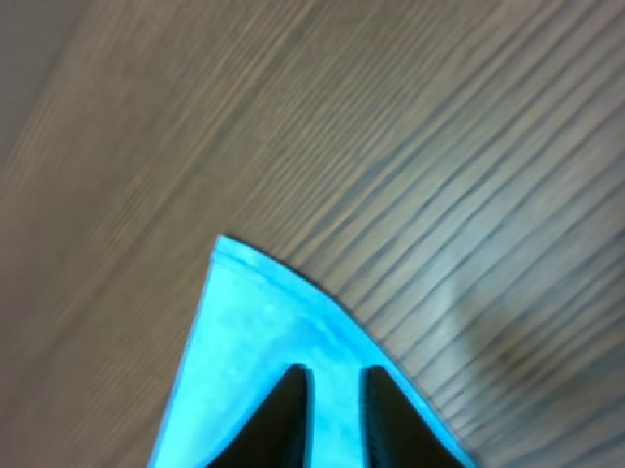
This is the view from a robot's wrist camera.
(1) Quick one: depth of the surface at (340, 285)?
Solution: 19.8 centimeters.
(2) What is the true 3D distance from the surface at (326, 52) to the surface at (444, 183)?
Solution: 9.0 centimeters.
(3) How far is the surface at (526, 377) from where the picture was taken?
Solution: 15.6 centimeters.
(4) Which one is closer up, the surface at (444, 183) or the surface at (563, 388)?
Solution: The surface at (563, 388).
(5) Which is farther away in this picture, the surface at (47, 423) or the surface at (326, 52)?
Solution: The surface at (47, 423).
(6) Guess how far the surface at (358, 232) is from the lens.
Solution: 19.5 centimeters.
(7) Roughly how far is the surface at (358, 232) from the surface at (340, 285) in the actual scene?
Solution: 2.7 centimeters.
(8) I'd like to know the distance between the surface at (47, 423) and the surface at (563, 388).
Solution: 33.5 centimeters.
